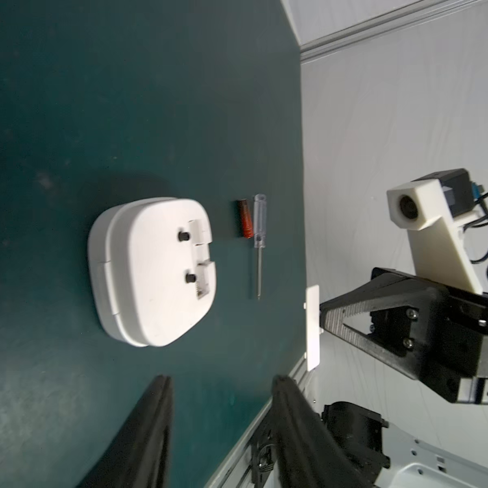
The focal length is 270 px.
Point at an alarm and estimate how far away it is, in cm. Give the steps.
Position in the image: (151, 271)
Opposite edges: (143, 199), (161, 346)
Apparent size = √((161 - 143)² + (346 - 199)²) = 148 px
Actual size ≈ 8.6 cm
Depth = focal length · actual size / apparent size = 270 · 8.6 / 148 = 15.7 cm
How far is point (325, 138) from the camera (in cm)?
68.4
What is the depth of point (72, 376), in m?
0.157
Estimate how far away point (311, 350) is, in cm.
20.0
